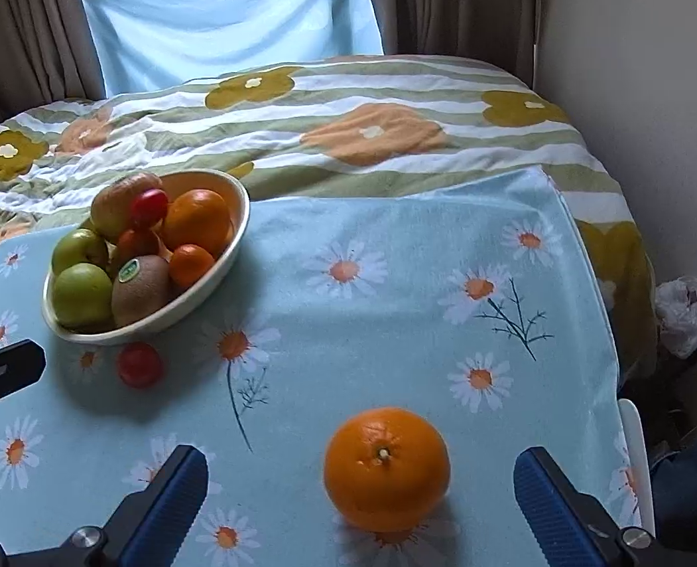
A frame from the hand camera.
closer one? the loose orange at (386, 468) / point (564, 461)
the loose orange at (386, 468)

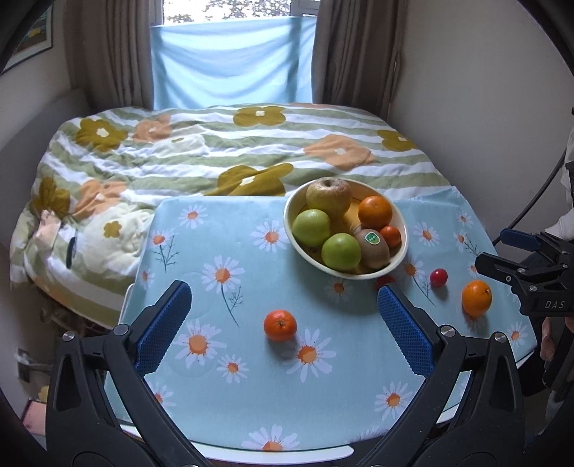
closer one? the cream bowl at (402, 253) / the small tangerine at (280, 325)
the small tangerine

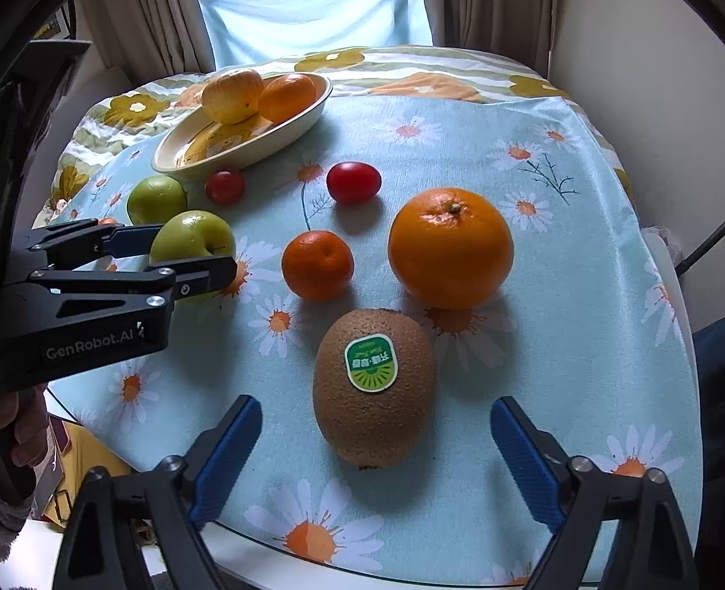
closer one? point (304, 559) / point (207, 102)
point (304, 559)

